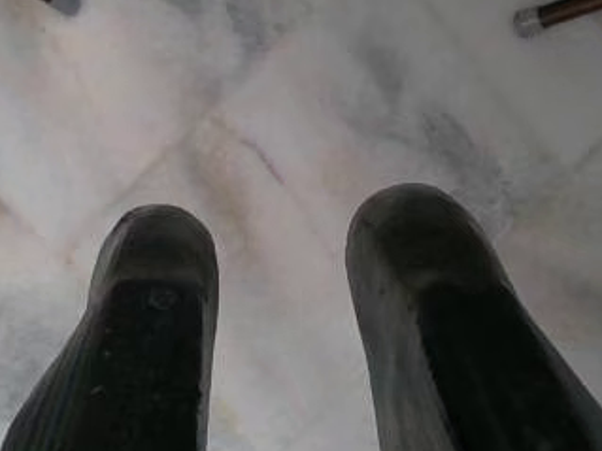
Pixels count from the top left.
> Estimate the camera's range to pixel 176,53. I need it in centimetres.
75.8 cm.
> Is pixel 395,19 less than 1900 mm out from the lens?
Yes.
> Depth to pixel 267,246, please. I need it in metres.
0.716 m.
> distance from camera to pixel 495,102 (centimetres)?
73.8 cm.
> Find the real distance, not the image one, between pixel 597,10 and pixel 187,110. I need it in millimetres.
389 mm.
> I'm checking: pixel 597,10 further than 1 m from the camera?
No.
